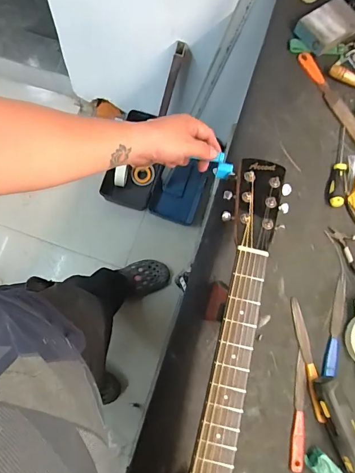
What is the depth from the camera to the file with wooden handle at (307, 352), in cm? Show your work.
Edges: (293, 297), (323, 423)
Physical span parallel to the image plane ≈ 20.5 cm
Span in pixels = √((323 − 293)² + (423 − 297)²) = 130 px
Focal length ≈ 370 px
Distance = focal length × physical span / span in pixels = 370 × 20.5 / 130 = 58.3 cm
